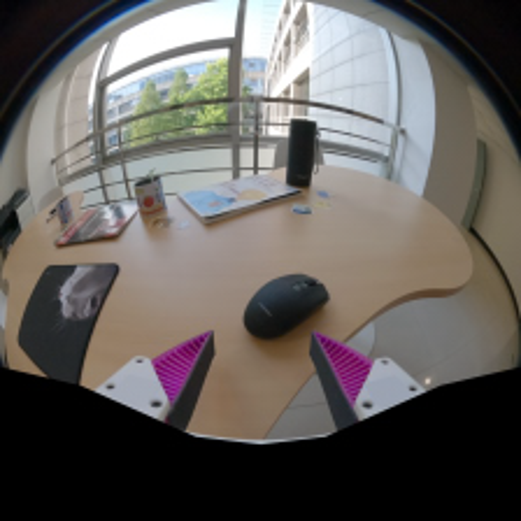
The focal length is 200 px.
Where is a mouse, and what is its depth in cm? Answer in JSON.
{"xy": [280, 305], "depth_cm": 20.6}
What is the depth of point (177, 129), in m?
1.39
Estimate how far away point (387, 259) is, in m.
0.33
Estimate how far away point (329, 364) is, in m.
0.10
